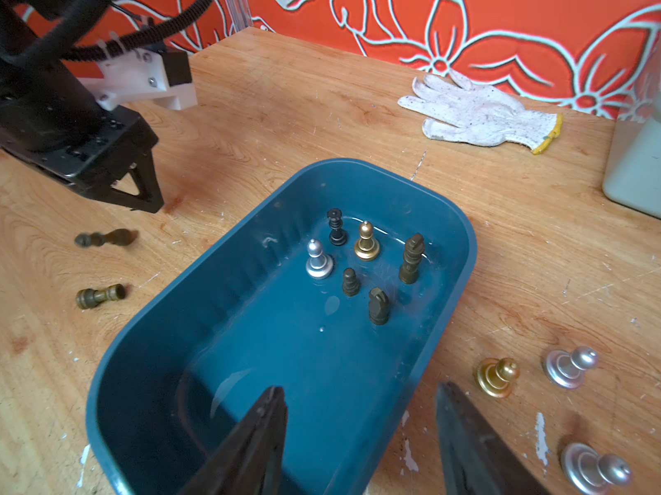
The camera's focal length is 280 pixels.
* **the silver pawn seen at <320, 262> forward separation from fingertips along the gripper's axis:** 6.2 inches
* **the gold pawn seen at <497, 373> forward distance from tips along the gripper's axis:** 2.6 inches
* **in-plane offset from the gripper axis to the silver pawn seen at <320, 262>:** Left 1.5 inches, down 1.6 inches
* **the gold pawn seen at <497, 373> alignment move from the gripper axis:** Right 3.5 inches, down 2.7 inches
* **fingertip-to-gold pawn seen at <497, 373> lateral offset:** Right 3.5 inches
